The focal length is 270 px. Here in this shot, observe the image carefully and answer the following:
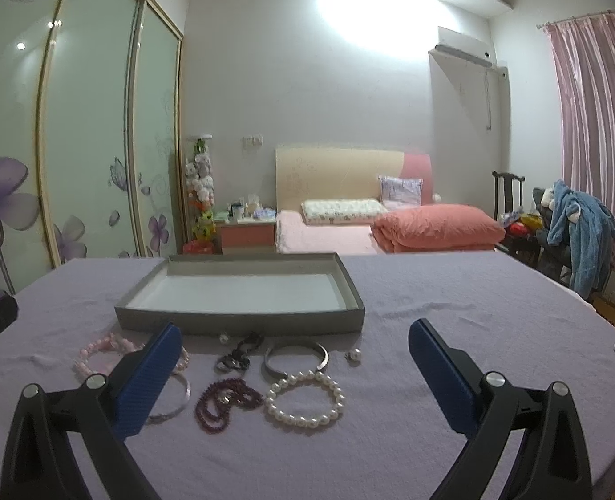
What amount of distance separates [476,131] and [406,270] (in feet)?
9.207

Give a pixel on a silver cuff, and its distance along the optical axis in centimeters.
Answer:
(296, 355), 28.5 centimeters

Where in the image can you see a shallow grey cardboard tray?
[240, 313]

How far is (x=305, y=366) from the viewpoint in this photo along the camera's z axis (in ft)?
0.881

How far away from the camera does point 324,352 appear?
0.922ft

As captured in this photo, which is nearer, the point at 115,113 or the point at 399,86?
the point at 115,113

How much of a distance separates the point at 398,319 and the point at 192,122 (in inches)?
96.12

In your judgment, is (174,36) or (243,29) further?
(243,29)

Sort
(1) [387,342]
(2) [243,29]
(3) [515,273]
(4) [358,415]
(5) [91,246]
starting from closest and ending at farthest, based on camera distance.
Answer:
(4) [358,415] < (1) [387,342] < (3) [515,273] < (5) [91,246] < (2) [243,29]

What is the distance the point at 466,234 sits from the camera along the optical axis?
127.0 cm

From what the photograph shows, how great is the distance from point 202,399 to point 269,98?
242.6 centimetres

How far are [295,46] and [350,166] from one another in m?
1.257

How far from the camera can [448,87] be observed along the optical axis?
2.192 metres

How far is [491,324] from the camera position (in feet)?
1.035

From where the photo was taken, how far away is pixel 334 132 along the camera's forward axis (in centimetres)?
227.0

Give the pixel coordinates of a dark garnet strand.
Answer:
(227,402)

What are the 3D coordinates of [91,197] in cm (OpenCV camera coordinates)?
(-107.0, -26.1, 102.9)

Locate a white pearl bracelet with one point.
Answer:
(305, 398)

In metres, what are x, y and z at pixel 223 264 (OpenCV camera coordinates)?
(-0.156, 0.027, 0.492)

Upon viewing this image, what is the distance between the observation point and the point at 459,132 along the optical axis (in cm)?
234.6

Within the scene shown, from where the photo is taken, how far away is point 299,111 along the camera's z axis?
2187mm
